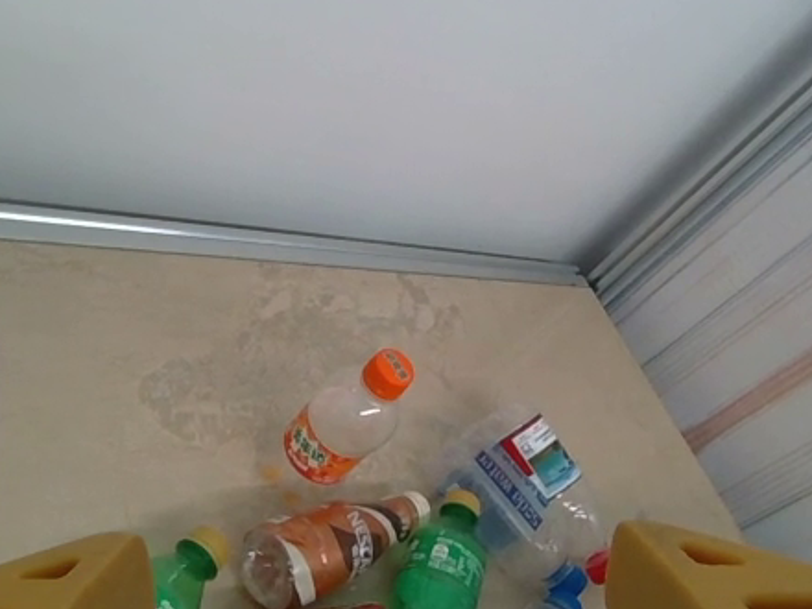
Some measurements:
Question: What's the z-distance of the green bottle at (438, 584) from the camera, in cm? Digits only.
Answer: 50.8

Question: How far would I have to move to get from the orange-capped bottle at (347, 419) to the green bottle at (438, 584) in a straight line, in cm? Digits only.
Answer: 13.8

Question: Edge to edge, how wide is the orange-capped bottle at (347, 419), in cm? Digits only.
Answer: 5.3

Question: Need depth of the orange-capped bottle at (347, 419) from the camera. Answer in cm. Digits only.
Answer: 48.5

